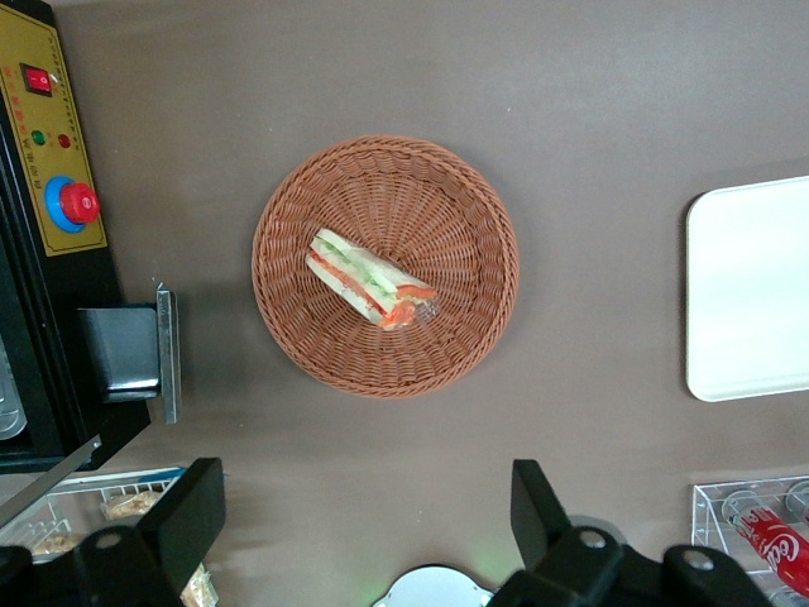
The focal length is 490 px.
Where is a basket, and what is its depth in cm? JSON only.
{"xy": [467, 214], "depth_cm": 55.1}
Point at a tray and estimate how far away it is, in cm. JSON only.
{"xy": [751, 291], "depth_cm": 58.7}
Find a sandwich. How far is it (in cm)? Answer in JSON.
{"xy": [371, 281], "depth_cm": 48.8}
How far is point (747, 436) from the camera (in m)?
0.643
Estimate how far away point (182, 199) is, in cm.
57.5
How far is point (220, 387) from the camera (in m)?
0.641
